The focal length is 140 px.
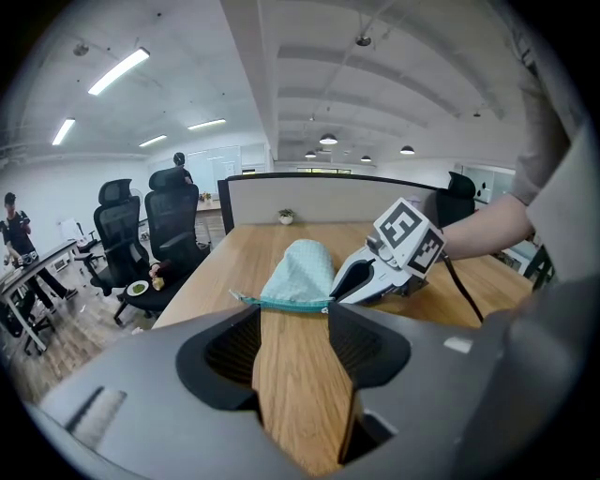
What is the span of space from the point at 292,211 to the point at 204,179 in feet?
18.002

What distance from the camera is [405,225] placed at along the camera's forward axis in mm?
156

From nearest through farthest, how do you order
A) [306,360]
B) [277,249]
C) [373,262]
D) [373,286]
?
[306,360], [373,286], [373,262], [277,249]

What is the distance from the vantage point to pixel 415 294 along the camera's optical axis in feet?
0.831

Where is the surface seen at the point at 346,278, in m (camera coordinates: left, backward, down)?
(-0.091, -0.242, 0.075)

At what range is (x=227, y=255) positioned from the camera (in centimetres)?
42.6

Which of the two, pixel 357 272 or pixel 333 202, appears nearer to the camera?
pixel 357 272

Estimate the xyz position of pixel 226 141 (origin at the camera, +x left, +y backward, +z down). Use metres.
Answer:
(2.503, -4.172, -3.469)

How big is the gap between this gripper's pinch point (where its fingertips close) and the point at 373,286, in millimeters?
135

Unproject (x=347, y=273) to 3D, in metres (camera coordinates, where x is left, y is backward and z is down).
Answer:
(-0.092, -0.242, 0.065)

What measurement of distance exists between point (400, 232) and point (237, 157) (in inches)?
223.67

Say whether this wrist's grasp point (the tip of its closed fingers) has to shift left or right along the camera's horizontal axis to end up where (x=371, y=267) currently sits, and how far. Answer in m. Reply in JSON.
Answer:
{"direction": "right", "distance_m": 0.115}

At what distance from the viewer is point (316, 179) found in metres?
0.694

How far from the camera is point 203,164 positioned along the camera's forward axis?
432.8cm

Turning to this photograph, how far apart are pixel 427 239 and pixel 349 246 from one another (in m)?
0.372

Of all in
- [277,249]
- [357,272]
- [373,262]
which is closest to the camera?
[373,262]

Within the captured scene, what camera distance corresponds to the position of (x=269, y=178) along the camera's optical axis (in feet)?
2.199

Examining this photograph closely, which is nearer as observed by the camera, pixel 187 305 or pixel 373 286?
pixel 373 286

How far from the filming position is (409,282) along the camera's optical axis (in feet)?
0.515

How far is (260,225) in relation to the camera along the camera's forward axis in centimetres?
71.9

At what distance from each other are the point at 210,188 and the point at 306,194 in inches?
212.92

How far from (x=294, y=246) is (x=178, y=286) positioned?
83.5 centimetres

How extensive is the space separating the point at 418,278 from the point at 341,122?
20.536 feet

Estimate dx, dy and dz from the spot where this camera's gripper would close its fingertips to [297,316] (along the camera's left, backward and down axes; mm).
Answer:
(6, -117, 85)

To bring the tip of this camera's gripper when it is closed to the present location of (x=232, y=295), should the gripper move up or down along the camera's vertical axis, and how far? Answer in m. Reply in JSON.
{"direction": "down", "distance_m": 0.068}

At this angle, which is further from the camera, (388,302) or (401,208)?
(388,302)

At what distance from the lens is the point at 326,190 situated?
0.719 m
